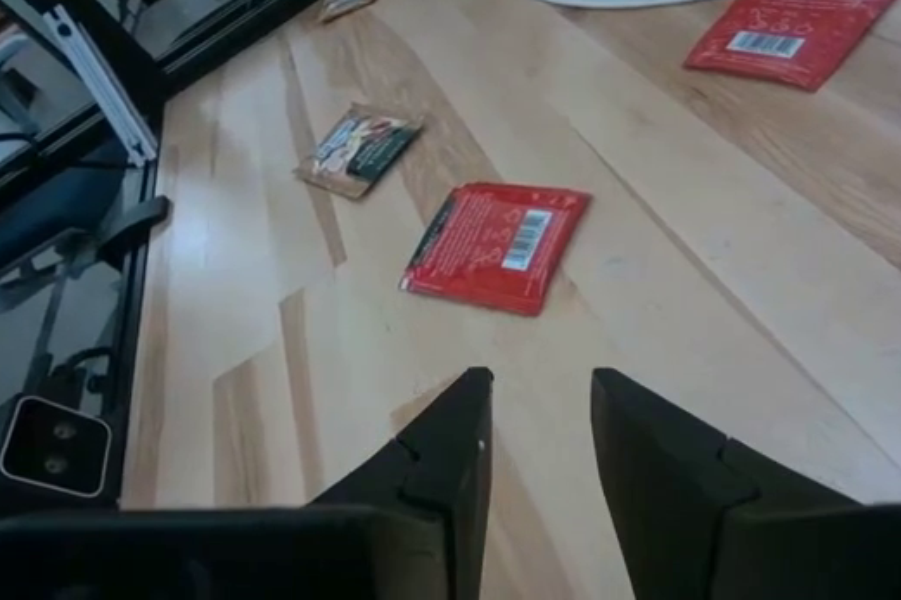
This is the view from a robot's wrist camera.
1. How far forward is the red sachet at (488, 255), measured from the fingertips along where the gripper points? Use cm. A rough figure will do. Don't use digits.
Fourteen centimetres.
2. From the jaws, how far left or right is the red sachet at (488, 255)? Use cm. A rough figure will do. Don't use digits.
One centimetre to the left.
